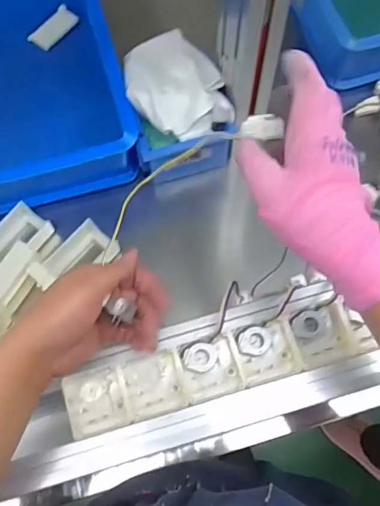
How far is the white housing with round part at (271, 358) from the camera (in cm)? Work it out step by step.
Edge pixels: (235, 358), (293, 340)
Actual span ≈ 5.3 cm
Span in the image = √((293 - 235)² + (358 - 340)²) = 61 px
Focal length ≈ 470 px
Distance from the camera = focal length × actual span / span in the image = 470 × 5.3 / 61 = 40.8 cm
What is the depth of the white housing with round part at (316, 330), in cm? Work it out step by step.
Edge pixels: (307, 307), (325, 365)
Actual span ≈ 5.3 cm
Span in the image = √((325 - 307)² + (365 - 307)²) = 61 px
Distance from the camera = focal length × actual span / span in the image = 470 × 5.3 / 61 = 40.8 cm
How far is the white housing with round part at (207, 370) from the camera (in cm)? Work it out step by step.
Edge pixels: (197, 342), (215, 398)
Actual span ≈ 5.1 cm
Span in the image = √((215 - 197)² + (398 - 342)²) = 59 px
Distance from the camera = focal length × actual span / span in the image = 470 × 5.1 / 59 = 40.6 cm
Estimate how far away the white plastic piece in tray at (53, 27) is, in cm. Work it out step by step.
Edge pixels: (36, 46), (72, 11)
Actual span ≈ 7.7 cm
Span in the image = √((72 - 36)² + (46 - 11)²) = 50 px
Distance from the camera = focal length × actual span / span in the image = 470 × 7.7 / 50 = 72.4 cm
